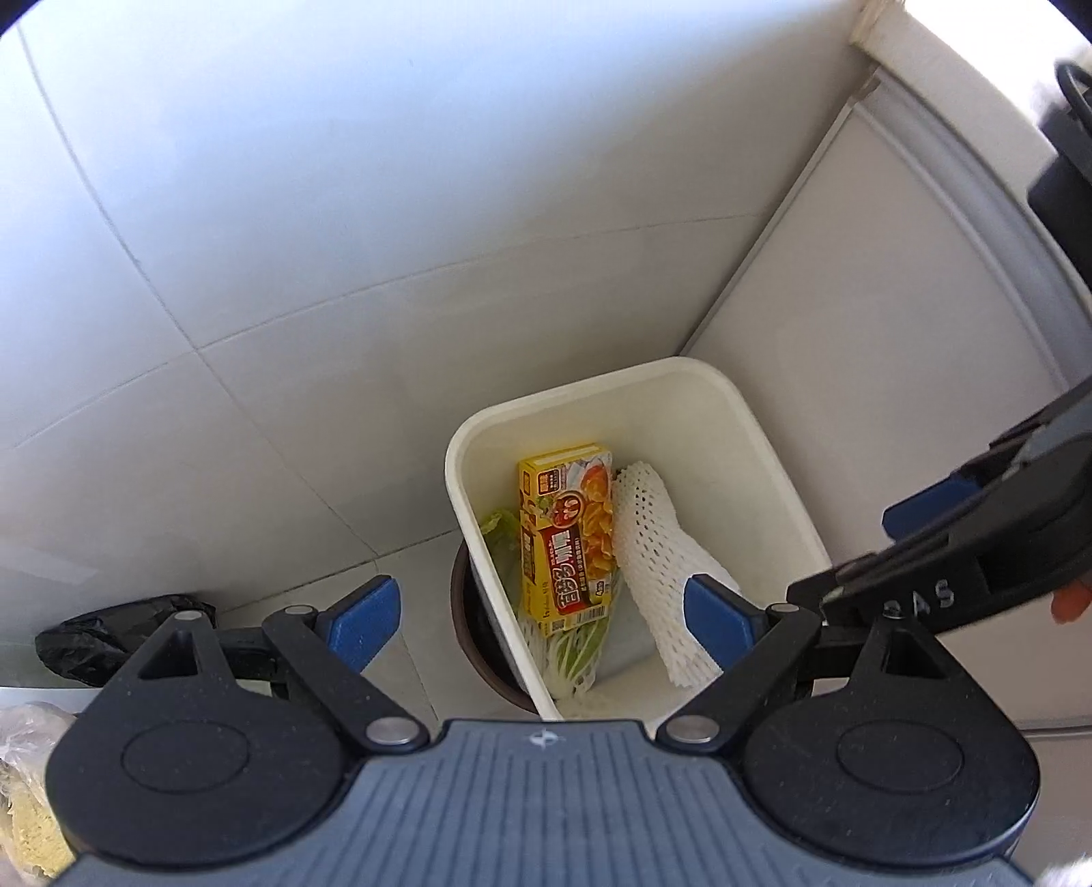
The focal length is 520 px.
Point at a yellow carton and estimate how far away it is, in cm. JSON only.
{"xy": [566, 553], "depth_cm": 36.8}
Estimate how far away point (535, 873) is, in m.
0.038
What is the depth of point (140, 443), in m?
0.207
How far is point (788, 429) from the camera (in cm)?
30.3
